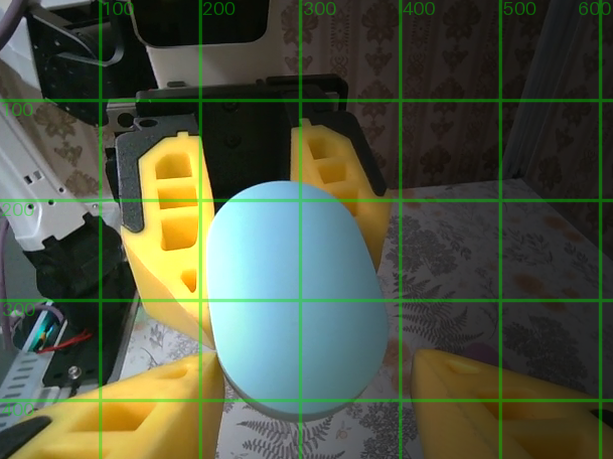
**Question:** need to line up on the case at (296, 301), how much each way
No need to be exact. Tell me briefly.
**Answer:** Adjust 1 centimetre left and 2 centimetres up.

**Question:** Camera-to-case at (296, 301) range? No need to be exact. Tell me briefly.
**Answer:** That's 9 centimetres.

